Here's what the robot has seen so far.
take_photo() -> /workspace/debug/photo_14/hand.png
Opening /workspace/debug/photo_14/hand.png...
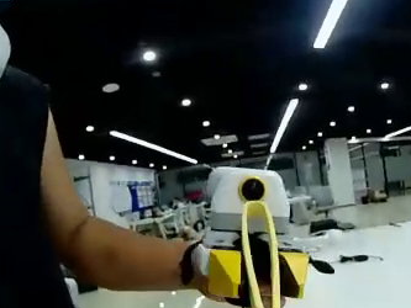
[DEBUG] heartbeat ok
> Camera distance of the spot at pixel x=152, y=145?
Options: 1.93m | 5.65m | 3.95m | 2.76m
5.65m
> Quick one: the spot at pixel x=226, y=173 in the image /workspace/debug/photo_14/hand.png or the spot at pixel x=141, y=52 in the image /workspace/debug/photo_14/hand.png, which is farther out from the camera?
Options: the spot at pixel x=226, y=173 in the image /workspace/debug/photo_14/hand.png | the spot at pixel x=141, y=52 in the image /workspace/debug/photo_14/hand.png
the spot at pixel x=141, y=52 in the image /workspace/debug/photo_14/hand.png
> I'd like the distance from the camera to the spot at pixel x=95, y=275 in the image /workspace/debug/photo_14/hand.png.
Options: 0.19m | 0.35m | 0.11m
0.35m
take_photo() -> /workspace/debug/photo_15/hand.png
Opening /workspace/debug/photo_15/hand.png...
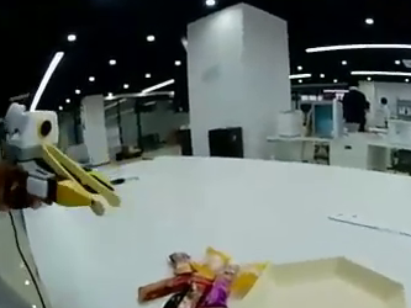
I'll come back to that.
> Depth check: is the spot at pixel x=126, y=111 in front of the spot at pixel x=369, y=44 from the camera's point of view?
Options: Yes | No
No
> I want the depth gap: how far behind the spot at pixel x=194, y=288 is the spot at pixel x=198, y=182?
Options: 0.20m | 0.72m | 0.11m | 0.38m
0.72m
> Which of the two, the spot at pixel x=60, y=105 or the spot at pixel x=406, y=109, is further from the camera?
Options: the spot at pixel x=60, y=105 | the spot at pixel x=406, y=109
the spot at pixel x=60, y=105
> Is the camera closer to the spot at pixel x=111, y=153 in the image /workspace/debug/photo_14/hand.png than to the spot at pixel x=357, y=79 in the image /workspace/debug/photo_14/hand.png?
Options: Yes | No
No
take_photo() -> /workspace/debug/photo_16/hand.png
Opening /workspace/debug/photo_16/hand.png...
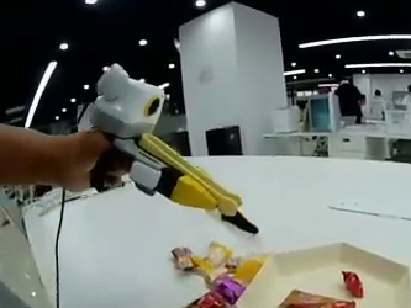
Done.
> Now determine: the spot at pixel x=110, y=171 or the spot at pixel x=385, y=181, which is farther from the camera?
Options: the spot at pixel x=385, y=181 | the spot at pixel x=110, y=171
the spot at pixel x=385, y=181
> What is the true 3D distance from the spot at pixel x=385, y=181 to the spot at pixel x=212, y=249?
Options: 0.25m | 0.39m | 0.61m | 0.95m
0.61m
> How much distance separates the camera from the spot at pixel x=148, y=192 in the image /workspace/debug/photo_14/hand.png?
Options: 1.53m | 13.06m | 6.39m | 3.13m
6.39m
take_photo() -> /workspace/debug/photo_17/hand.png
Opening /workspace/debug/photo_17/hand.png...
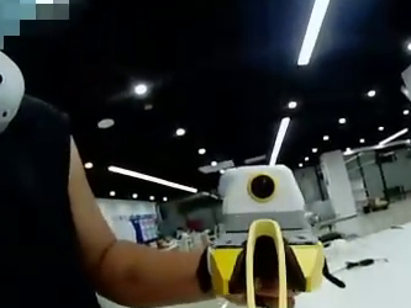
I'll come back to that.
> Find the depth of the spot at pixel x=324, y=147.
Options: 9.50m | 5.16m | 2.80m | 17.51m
5.16m
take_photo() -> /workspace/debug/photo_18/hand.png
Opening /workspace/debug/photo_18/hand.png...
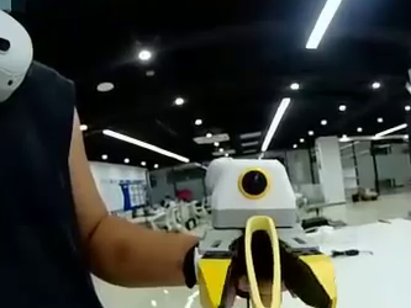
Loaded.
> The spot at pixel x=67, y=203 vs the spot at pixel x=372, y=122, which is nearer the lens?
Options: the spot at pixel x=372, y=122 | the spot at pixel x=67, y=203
the spot at pixel x=67, y=203
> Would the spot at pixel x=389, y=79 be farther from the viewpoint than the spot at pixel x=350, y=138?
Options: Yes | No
No
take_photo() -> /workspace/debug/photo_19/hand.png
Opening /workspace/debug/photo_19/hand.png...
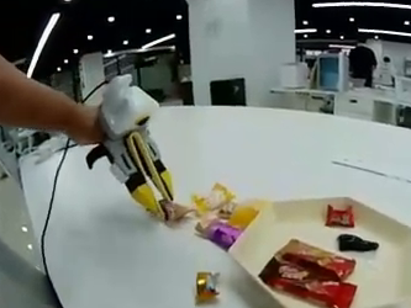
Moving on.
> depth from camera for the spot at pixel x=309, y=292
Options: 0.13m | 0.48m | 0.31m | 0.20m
0.20m
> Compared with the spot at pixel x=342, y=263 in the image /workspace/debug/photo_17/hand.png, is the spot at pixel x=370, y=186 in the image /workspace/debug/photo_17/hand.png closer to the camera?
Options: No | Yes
No
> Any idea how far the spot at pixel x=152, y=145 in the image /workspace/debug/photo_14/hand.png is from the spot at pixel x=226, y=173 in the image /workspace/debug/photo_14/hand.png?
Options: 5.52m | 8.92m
5.52m
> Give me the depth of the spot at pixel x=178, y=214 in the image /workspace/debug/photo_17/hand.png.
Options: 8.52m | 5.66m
5.66m
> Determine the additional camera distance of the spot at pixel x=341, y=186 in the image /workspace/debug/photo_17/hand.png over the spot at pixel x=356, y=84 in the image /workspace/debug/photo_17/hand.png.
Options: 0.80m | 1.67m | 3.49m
1.67m
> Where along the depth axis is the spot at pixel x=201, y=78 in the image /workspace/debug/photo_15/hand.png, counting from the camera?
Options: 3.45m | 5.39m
3.45m
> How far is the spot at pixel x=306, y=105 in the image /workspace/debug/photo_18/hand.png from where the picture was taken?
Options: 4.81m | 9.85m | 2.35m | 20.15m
4.81m
